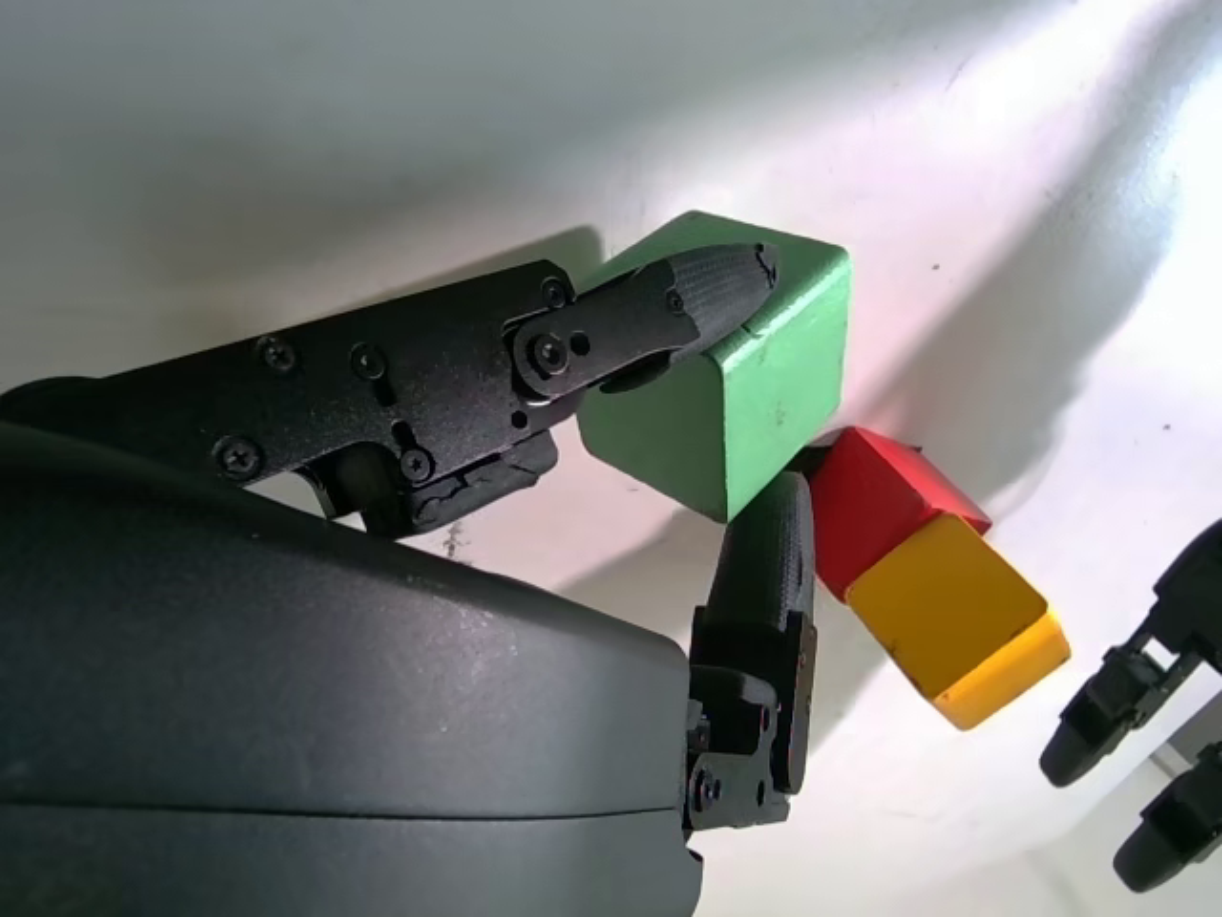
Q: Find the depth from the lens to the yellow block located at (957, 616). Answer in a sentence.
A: The range from the camera to the yellow block located at (957, 616) is 0.232 meters.
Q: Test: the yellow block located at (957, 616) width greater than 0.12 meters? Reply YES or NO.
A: NO.
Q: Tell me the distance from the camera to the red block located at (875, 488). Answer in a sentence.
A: The distance from the camera to the red block located at (875, 488) is 0.263 meters.
